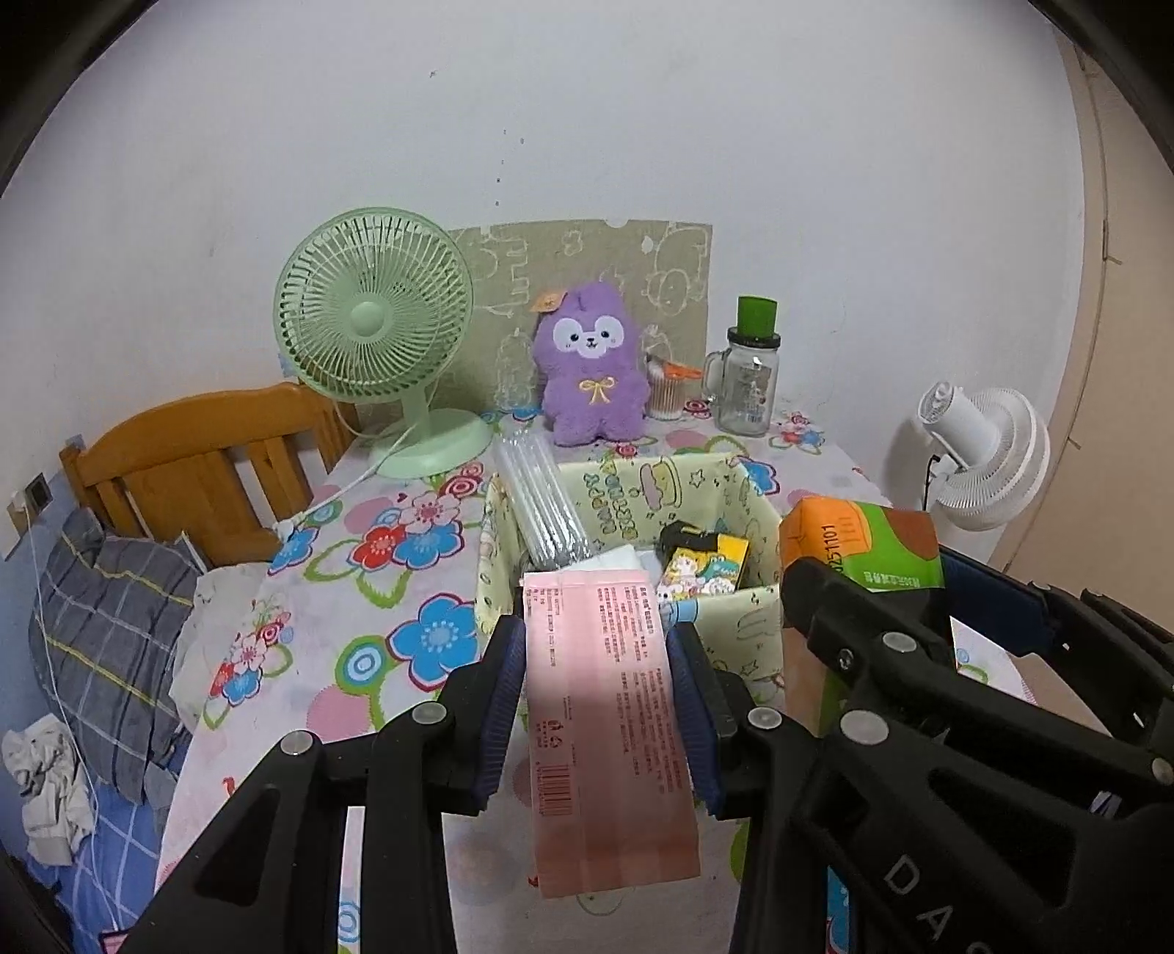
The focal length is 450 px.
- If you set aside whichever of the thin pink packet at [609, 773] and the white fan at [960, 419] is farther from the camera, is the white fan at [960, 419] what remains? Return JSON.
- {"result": "no"}
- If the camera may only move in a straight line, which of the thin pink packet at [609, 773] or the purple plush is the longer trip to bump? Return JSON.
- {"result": "the purple plush"}
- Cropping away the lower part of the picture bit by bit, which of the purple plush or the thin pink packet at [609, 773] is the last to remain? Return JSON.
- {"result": "the purple plush"}
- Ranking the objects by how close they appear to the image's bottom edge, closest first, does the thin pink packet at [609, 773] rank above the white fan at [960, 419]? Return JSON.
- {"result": "yes"}
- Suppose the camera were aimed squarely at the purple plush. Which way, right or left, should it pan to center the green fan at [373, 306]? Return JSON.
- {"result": "left"}
